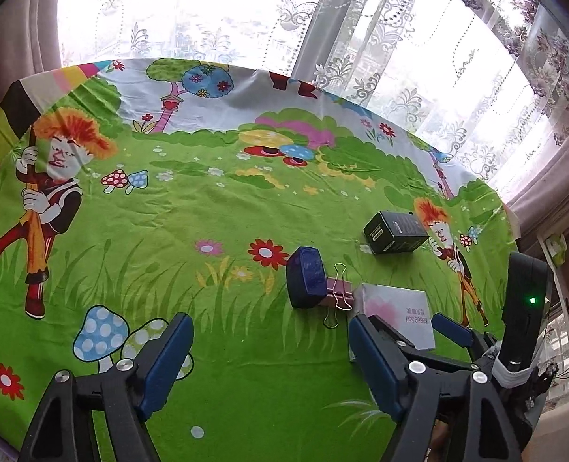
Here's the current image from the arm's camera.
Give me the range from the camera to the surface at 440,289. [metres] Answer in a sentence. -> Seen from the camera, the surface at 440,289 lies at a depth of 0.292m.
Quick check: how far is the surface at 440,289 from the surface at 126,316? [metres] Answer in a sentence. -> distance from the surface at 440,289 to the surface at 126,316 is roughly 0.378m
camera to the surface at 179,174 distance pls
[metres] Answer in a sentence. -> The surface at 179,174 is at a depth of 0.267m.
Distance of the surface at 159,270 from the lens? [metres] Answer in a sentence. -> The range from the camera to the surface at 159,270 is 0.190m.
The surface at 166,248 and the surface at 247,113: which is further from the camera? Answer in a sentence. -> Comparing the surface at 247,113 and the surface at 166,248, the more distant object is the surface at 247,113.
